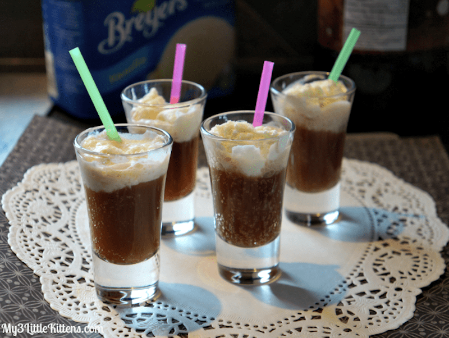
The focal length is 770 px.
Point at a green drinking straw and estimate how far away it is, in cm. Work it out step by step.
Position in the image: (94, 94)
Edges: (73, 49), (118, 141)
Apparent size = sqrt((118 - 73)^2 + (141 - 49)^2) = 102 px
Real size ≈ 5.3 cm
Distance from the camera = focal length * real size / apparent size = 770 * 5.3 / 102 = 40.0 cm
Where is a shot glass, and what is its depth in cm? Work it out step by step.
Position in the image: (124, 208)
Edges: (124, 123), (126, 304)
Apparent size = sqrt((126 - 124)^2 + (304 - 123)^2) = 181 px
Real size ≈ 9.3 cm
Distance from the camera = focal length * real size / apparent size = 770 * 9.3 / 181 = 39.6 cm
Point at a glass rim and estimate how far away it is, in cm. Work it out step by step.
Position in the image: (110, 155)
Edges: (73, 143), (172, 137)
Apparent size = sqrt((172 - 73)^2 + (143 - 137)^2) = 99 px
Real size ≈ 5.1 cm
Distance from the camera = focal length * real size / apparent size = 770 * 5.1 / 99 = 39.7 cm
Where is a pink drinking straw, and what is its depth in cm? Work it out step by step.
Position in the image: (262, 93)
Edges: (256, 126), (269, 61)
Apparent size = sqrt((269 - 256)^2 + (126 - 61)^2) = 66 px
Real size ≈ 3.6 cm
Distance from the camera = focal length * real size / apparent size = 770 * 3.6 / 66 = 42.0 cm
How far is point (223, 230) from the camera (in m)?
0.425
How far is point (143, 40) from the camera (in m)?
0.599
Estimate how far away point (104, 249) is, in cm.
39.9
